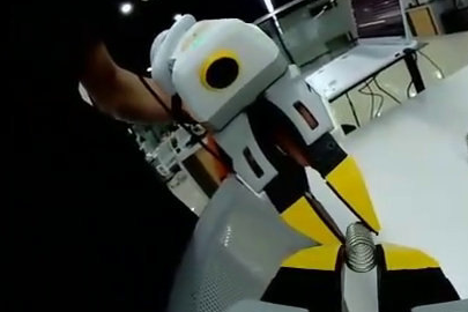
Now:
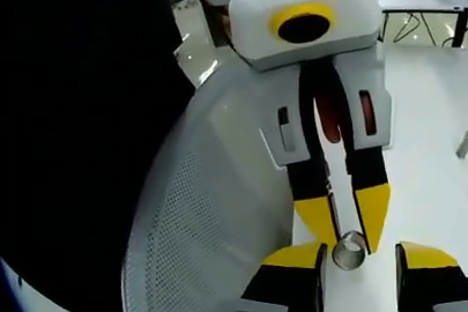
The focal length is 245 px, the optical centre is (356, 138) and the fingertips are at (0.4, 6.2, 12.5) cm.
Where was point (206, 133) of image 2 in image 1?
[219, 253]
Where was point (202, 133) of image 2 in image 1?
[216, 253]
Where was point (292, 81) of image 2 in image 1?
[244, 125]
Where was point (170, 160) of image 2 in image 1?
[190, 280]
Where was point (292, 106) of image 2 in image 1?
[251, 143]
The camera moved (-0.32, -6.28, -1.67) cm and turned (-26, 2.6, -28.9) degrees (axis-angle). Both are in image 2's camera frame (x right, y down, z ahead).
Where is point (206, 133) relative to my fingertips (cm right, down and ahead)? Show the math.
Match in image 1: (219, 253)
Lens distortion: too large to triangulate
Depth by eye ≈ 25.4 cm
Right of the camera ≈ -17.9 cm
Down from the camera ≈ -0.6 cm
From the fingertips = (right, down, depth) - fingertips = (-17.9, -0.6, 25.4) - (0.4, 6.2, 12.5) = (-18.3, -6.8, 12.9) cm
Between the fingers? no
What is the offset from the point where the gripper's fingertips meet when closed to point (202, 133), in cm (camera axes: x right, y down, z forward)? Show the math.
Match in image 1: (216, 253)
Lens distortion: too large to triangulate
Depth by eye ≈ 24.8 cm
Right of the camera ≈ -18.1 cm
Down from the camera ≈ -0.6 cm
From the fingertips = (right, down, depth) - fingertips = (-18.1, -0.6, 24.8) - (0.4, 6.2, 12.5) = (-18.5, -6.8, 12.3) cm
Between the fingers? no
